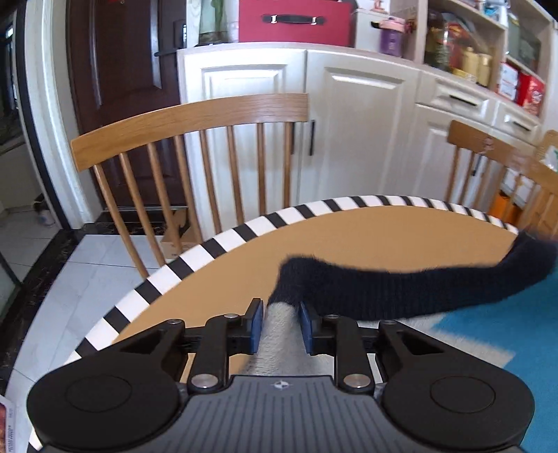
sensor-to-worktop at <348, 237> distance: 322 mm
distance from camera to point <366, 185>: 1047 mm
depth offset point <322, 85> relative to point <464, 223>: 462 mm
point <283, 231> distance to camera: 321 mm
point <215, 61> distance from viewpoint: 786 mm
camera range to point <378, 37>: 715 mm
